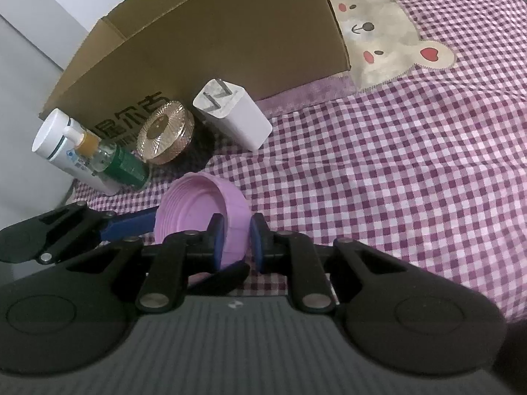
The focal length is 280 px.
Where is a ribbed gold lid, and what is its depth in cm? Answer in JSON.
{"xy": [167, 131], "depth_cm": 21.9}
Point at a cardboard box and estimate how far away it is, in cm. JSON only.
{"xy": [241, 10], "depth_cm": 15.8}
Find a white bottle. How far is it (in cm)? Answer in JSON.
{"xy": [50, 143], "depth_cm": 22.0}
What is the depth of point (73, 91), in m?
0.228
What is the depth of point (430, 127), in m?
0.160
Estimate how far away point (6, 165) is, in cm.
86.5
